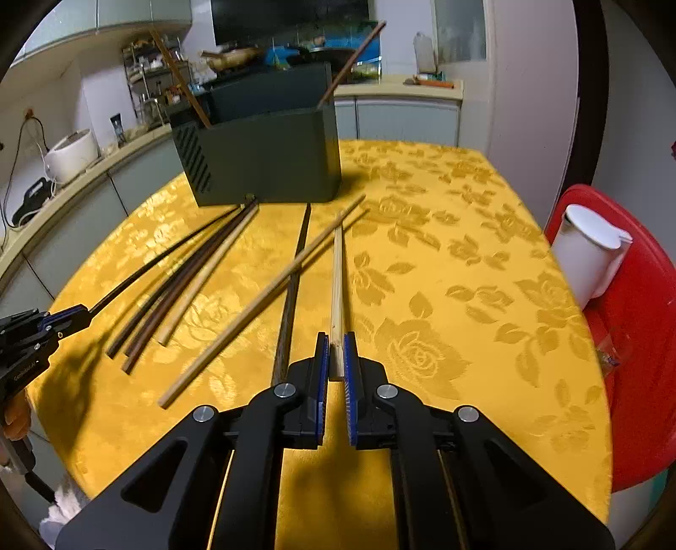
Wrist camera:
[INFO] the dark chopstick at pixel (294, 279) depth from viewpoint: 208 mm
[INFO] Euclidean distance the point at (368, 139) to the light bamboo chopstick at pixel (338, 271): 864 mm
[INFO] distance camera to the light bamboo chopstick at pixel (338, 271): 200 mm
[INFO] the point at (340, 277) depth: 193 mm
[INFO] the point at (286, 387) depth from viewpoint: 75 mm
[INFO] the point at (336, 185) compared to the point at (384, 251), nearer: the point at (384, 251)
